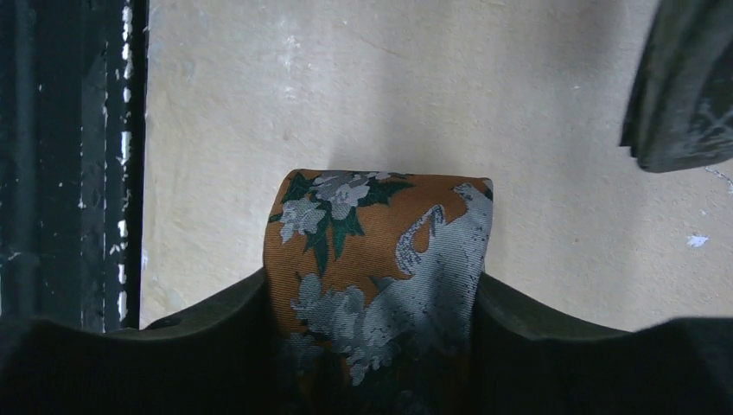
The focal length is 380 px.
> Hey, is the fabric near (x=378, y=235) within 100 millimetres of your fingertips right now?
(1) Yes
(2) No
(1) Yes
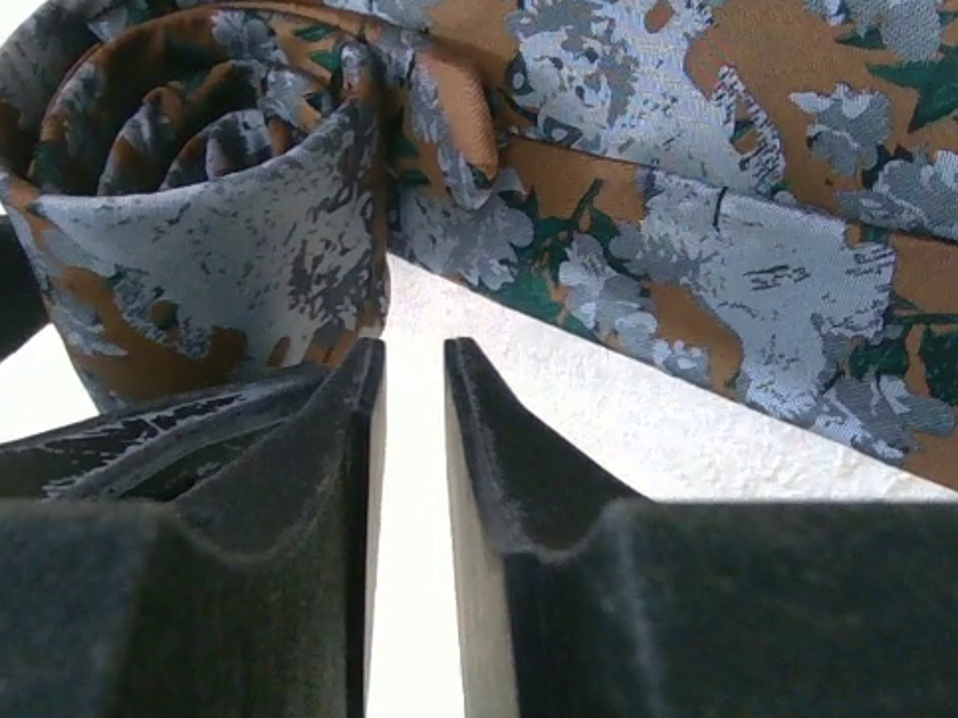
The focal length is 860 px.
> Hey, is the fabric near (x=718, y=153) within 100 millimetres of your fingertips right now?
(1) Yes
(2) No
(1) Yes
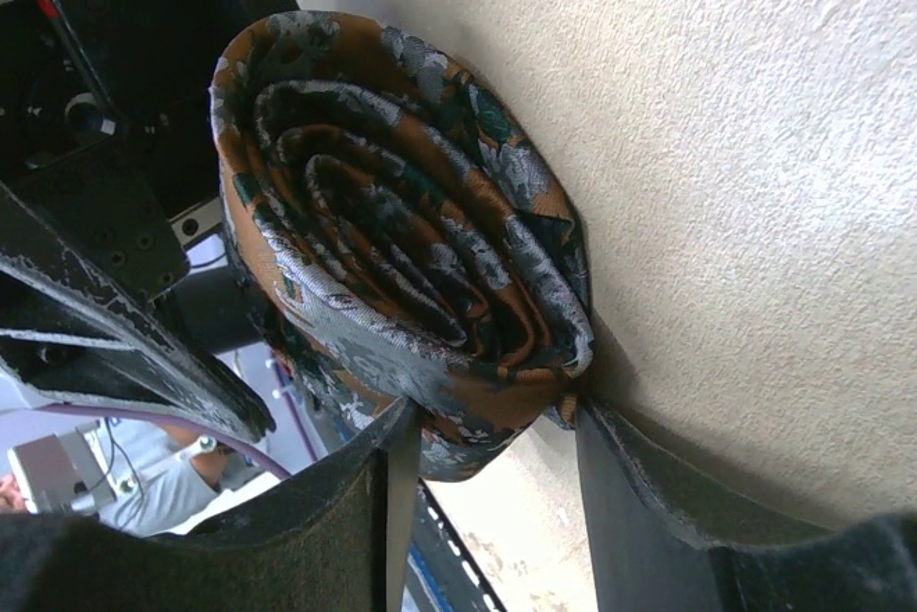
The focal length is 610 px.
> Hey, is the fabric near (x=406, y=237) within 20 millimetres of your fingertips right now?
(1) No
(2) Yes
(1) No
